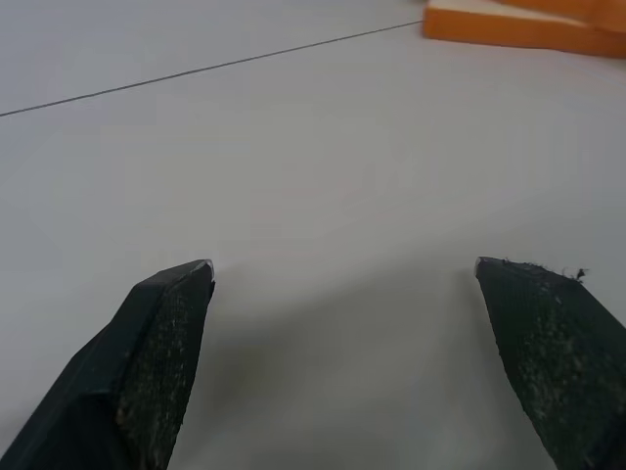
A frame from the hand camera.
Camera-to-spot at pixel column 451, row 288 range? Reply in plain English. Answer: The spot at pixel column 451, row 288 sits about 10.6 centimetres away.
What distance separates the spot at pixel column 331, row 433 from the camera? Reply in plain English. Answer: I'd estimate 8.6 centimetres.
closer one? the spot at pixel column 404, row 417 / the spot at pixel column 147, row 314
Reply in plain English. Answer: The spot at pixel column 147, row 314 is nearer the lens.
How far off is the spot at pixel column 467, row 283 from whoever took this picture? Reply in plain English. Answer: Somewhere near 10.6 centimetres.
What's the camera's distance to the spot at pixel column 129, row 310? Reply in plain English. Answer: Estimated at 6.8 centimetres.
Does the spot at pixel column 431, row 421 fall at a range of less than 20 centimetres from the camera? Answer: yes
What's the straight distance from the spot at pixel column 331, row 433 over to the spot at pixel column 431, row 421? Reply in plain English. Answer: approx 2.3 centimetres
